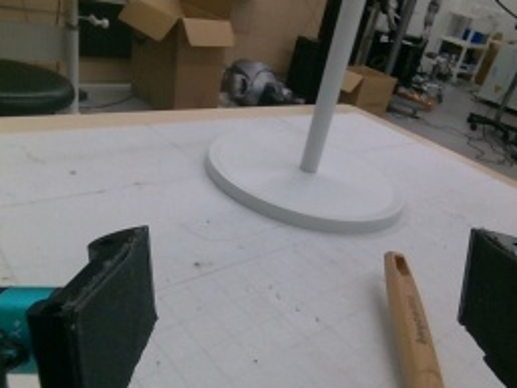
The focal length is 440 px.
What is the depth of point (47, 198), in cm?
33.2
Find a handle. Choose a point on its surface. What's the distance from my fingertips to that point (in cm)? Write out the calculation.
Where the fingertips would meet: at (302, 261), depth ≈ 11.4 cm
Handle: at (417, 356), depth ≈ 24.1 cm
Forward = object depth − fingertip depth = 24.1 − 11.4 = 12.7 cm
Right of the fingertips ≈ 7.4 cm
Down from the fingertips ≈ 6.1 cm
Total distance = √(forward² + right² + down²) = √(12.7² + 7.4² + 6.1²) = 15.9 cm
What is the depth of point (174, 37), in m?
2.186
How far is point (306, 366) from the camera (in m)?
0.244
